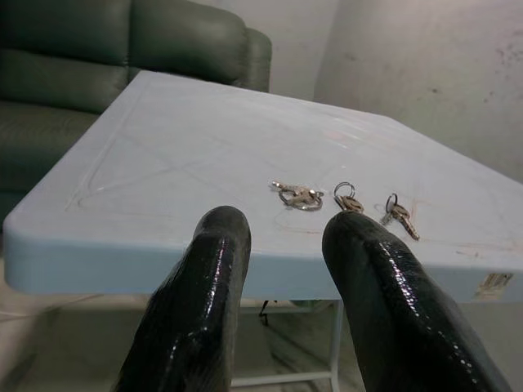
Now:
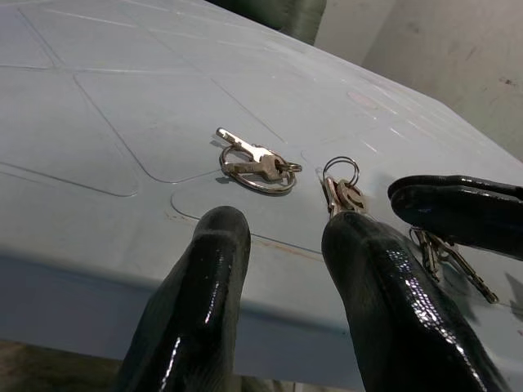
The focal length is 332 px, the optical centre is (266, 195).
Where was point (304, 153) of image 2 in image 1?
[317, 183]
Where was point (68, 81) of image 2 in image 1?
[184, 173]
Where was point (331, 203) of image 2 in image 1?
[344, 209]
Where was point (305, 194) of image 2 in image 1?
[329, 207]
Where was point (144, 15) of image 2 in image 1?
[168, 109]
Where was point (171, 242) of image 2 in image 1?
[288, 239]
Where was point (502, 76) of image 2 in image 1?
[429, 86]
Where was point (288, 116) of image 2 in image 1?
[296, 162]
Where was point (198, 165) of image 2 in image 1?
[274, 203]
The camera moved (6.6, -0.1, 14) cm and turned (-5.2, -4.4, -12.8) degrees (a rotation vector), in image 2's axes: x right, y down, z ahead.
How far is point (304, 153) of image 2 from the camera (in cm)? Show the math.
Same point in image 1: (317, 183)
Lens distortion: small
With the camera's turn undone = (317, 183) rotated by (5.2, 4.4, 12.8) degrees = (348, 167)
Shift in x = 348 − 304 = 44 px
Pixels from centre = 348 − 266 = 82 px
Depth = (focal length × move right − pixels from centre × move ahead) / shift = (332 × 6.6 − 82 × 14) / 44 = (2191.2 − 1148) / 44 = 1043.2 / 44 = 23.7 cm
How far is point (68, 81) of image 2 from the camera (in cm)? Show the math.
Same point in image 1: (184, 173)
Lens distortion: small
With the camera's turn undone = (184, 173) rotated by (5.2, 4.4, 12.8) degrees = (220, 128)
Shift in x = 220 − 68 = 152 px
Pixels from centre = 220 − 266 = -46 px
Depth = (focal length × move right − pixels from centre × move ahead) / shift = (332 × 6.6 − (-46) × 14) / 152 = (2191.2 − (-644)) / 152 = 2835.2 / 152 = 18.7 cm
